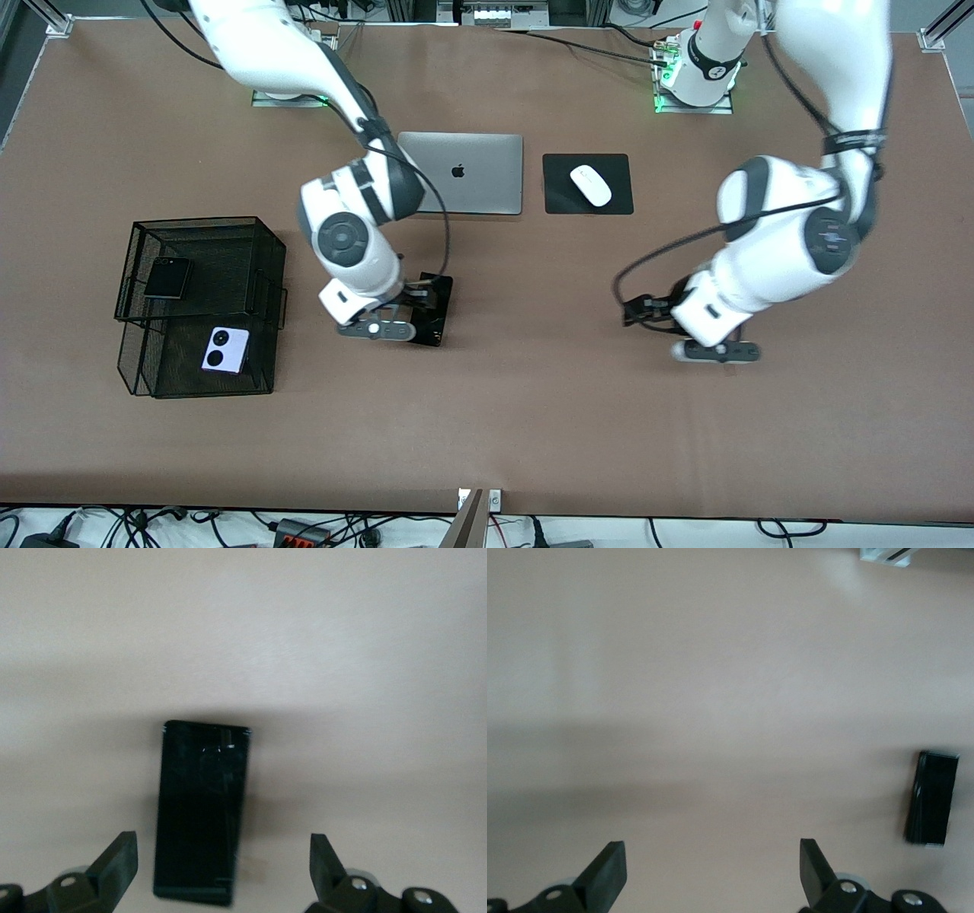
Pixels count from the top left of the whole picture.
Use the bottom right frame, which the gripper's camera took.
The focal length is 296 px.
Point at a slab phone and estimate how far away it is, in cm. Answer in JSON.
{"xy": [932, 797], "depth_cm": 47.6}
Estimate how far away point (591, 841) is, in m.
0.360
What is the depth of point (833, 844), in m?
0.448
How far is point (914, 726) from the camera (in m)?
0.467
